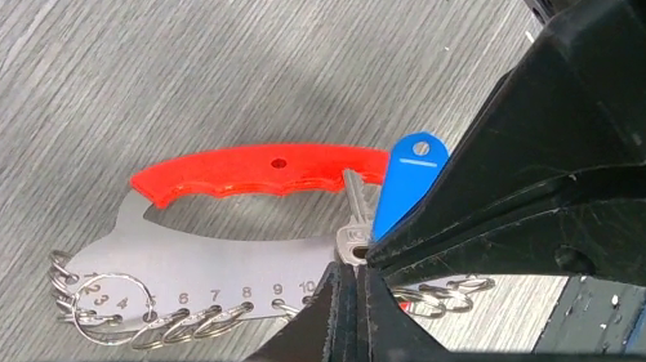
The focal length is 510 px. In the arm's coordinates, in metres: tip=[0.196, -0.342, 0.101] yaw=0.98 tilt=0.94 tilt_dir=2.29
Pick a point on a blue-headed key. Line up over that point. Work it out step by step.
Blue-headed key: at (406, 179)
Where the gripper would land: (304, 251)
Offset right in the picture ≈ 0.019 m
Offset up in the picture ≈ 0.026 m
Picture right, in the arm's axes = (cos(yaw), sin(yaw)) = (cos(0.98), sin(0.98)) = (0.557, 0.830)
Picture up, in the arm's axes = (-sin(yaw), cos(yaw)) = (-0.830, 0.557)
Move = offset right × picture right + offset up × picture up = 0.019 × (0.557, 0.830) + 0.026 × (-0.830, 0.557) = (-0.011, 0.030) m
Goal = tip + move = (0.196, -0.342) + (-0.011, 0.030) = (0.185, -0.312) m
Length of the move = √((-0.011)² + 0.030²) = 0.032 m
Lined up before the move (within 0.02 m)? 0.032 ≥ 0.02, so no
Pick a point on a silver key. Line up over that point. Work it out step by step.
Silver key: at (355, 213)
Where the gripper would land: (304, 251)
Offset right in the picture ≈ 0.014 m
Offset up in the picture ≈ 0.015 m
Picture right, in the arm's axes = (cos(yaw), sin(yaw)) = (cos(0.98), sin(0.98)) = (0.557, 0.830)
Picture up, in the arm's axes = (-sin(yaw), cos(yaw)) = (-0.830, 0.557)
Move = offset right × picture right + offset up × picture up = 0.014 × (0.557, 0.830) + 0.015 × (-0.830, 0.557) = (-0.005, 0.020) m
Goal = tip + move = (0.196, -0.342) + (-0.005, 0.020) = (0.191, -0.322) m
Length of the move = √((-0.005)² + 0.020²) = 0.021 m
Lined up before the move (within 0.02 m)? 0.021 ≥ 0.02, so no
